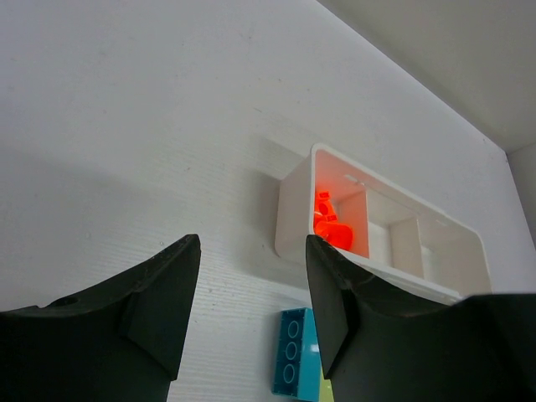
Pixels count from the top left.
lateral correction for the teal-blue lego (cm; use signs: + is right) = 2.5
